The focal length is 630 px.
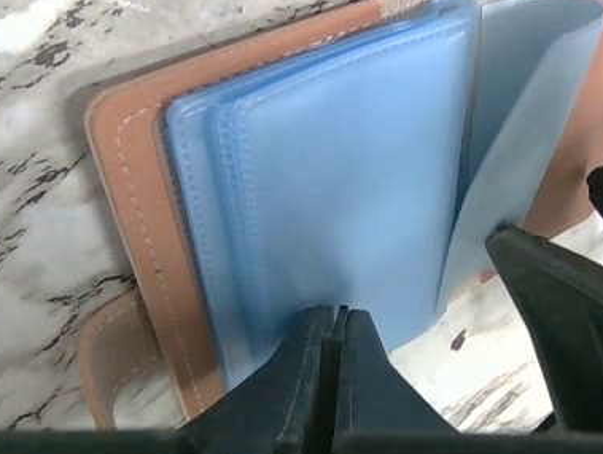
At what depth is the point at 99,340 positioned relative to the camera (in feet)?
0.407

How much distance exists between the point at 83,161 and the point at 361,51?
51 millimetres

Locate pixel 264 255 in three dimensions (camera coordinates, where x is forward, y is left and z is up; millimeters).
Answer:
(126, 7, -6)

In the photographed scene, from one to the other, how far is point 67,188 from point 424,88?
69 millimetres

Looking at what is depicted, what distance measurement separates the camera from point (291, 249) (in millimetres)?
129

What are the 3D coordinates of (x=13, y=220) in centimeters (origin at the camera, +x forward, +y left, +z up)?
(10.4, 4.6, 0.1)

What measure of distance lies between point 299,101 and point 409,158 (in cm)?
3.4

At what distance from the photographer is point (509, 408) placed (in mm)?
286

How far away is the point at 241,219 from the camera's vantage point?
0.117 metres

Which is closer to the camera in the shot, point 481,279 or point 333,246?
point 333,246

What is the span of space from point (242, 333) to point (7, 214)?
5.3cm

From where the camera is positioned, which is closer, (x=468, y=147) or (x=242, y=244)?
(x=242, y=244)

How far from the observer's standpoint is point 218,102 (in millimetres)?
103

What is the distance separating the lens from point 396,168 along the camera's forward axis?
133mm

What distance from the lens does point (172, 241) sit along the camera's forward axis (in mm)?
116

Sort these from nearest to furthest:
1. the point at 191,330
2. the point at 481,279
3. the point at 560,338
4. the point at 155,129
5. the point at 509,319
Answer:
the point at 155,129, the point at 191,330, the point at 560,338, the point at 481,279, the point at 509,319

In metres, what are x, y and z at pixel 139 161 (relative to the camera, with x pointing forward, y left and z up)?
(0.104, 0.026, 0.010)

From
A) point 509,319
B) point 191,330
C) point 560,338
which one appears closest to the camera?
point 191,330

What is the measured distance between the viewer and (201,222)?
114mm

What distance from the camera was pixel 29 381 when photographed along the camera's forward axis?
121 mm

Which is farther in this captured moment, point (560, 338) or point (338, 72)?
point (560, 338)
